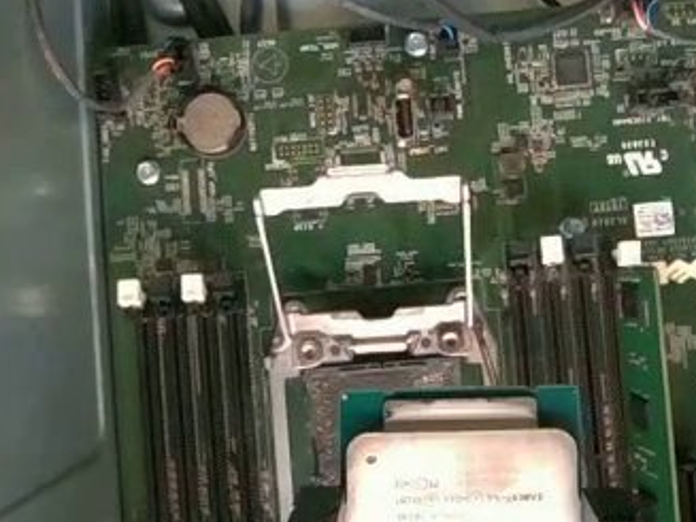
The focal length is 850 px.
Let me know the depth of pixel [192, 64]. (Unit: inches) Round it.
11
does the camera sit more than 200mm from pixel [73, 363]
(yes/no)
Yes.
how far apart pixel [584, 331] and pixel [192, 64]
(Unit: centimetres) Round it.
16
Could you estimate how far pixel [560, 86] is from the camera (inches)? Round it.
11
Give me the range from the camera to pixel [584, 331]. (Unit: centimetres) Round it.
27
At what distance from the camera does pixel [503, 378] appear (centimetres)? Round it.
28
